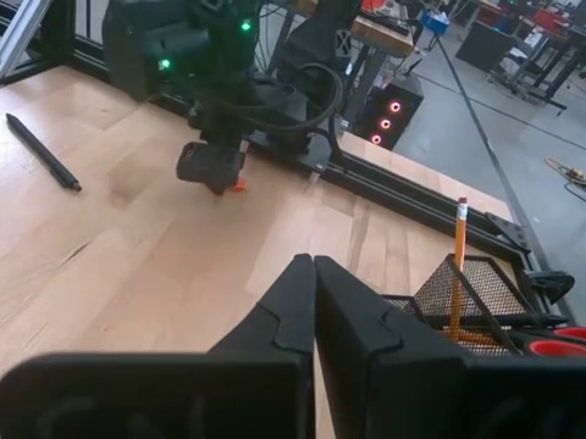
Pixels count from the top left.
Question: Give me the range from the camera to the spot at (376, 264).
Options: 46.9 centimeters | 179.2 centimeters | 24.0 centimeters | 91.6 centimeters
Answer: 46.9 centimeters

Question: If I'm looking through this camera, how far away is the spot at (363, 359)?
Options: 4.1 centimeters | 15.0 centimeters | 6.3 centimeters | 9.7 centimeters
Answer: 6.3 centimeters

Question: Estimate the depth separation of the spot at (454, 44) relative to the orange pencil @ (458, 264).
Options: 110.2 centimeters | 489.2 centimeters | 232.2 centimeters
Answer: 489.2 centimeters

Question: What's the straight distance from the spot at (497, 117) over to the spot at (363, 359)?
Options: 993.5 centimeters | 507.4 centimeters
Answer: 507.4 centimeters

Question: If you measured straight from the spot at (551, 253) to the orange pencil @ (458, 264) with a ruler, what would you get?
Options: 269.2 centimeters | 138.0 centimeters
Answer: 269.2 centimeters

